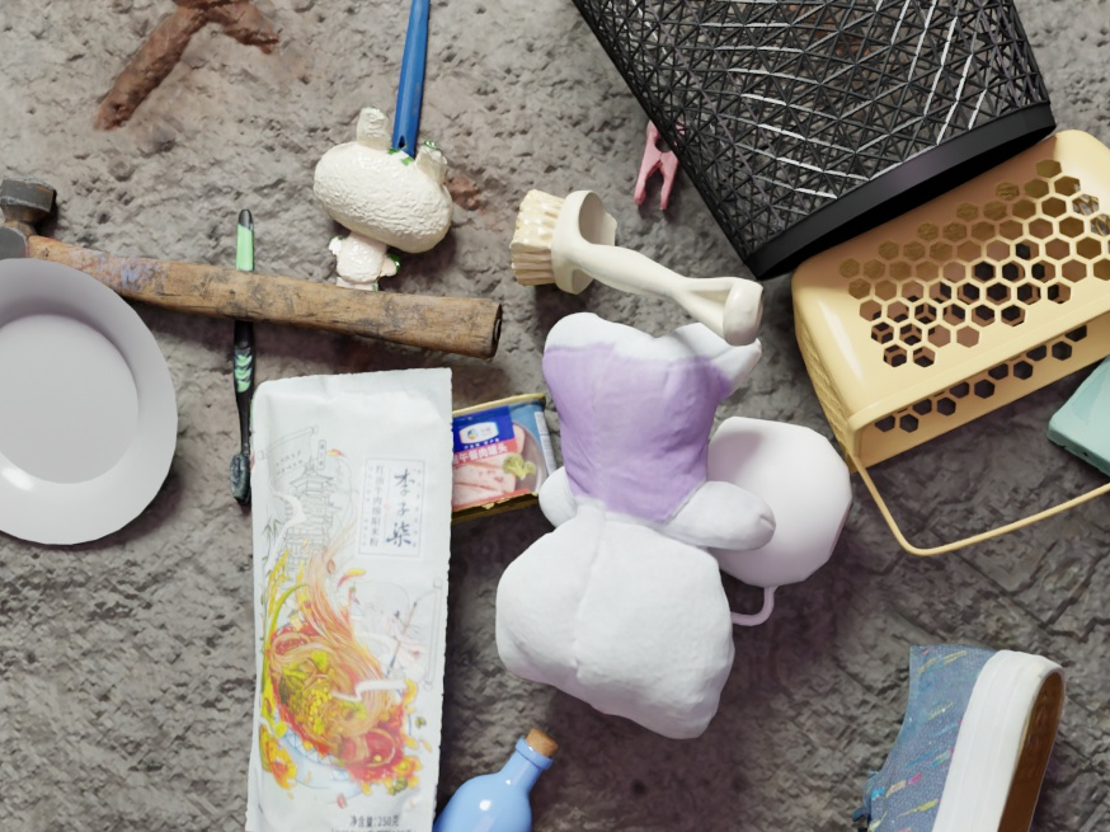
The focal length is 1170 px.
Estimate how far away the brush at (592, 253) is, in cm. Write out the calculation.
Opposite edges: (516, 224), (762, 294)
Physical span parallel to the image plane ≈ 12.9 cm
Span in pixels = √((762 − 516)² + (294 − 224)²) = 256 px
Depth = focal length × physical span ÷ span in pixels = 1170 × 12.9 ÷ 256 = 59.0 cm
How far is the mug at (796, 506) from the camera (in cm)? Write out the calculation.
Opposite edges: (760, 419), (760, 624)
Physical span parallel to the image plane ≈ 11.3 cm
Span in pixels = 624 − 419 = 205 px
Depth = focal length × physical span ÷ span in pixels = 1170 × 11.3 ÷ 205 = 64.5 cm
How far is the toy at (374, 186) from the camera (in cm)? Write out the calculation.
Opposite edges: (375, 107), (375, 289)
Physical span parallel to the image plane ≈ 10.9 cm
Span in pixels = 289 − 107 = 182 px
Depth = focal length × physical span ÷ span in pixels = 1170 × 10.9 ÷ 182 = 70.1 cm
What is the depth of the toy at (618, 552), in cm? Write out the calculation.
Opposite edges: (693, 322), (615, 716)
Physical span parallel to the image plane ≈ 20.2 cm
Span in pixels = √((693 − 615)² + (716 − 322)²) = 402 px
Depth = focal length × physical span ÷ span in pixels = 1170 × 20.2 ÷ 402 = 58.8 cm
